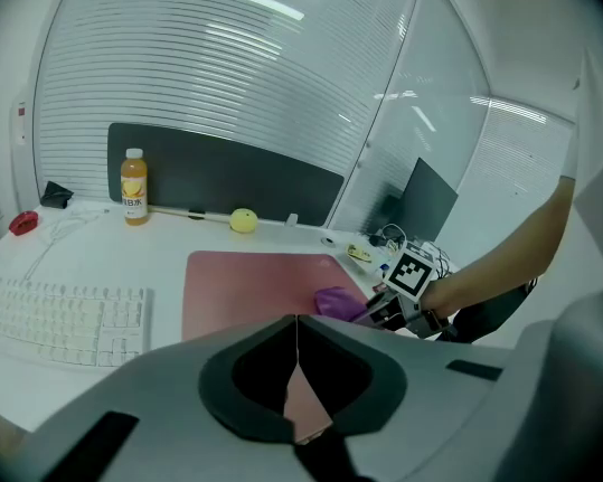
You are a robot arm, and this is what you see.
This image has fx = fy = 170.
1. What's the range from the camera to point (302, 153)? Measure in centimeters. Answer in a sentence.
Along the camera's viewing axis, point (302, 153) is 54.1 cm out.
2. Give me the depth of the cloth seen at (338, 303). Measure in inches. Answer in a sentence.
The depth of the cloth seen at (338, 303) is 14.1 in.
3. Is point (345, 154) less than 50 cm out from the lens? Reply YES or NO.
NO
